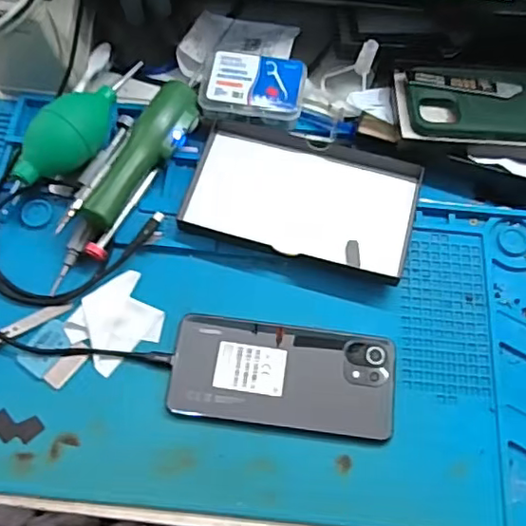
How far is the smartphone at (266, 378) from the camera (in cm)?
41.5
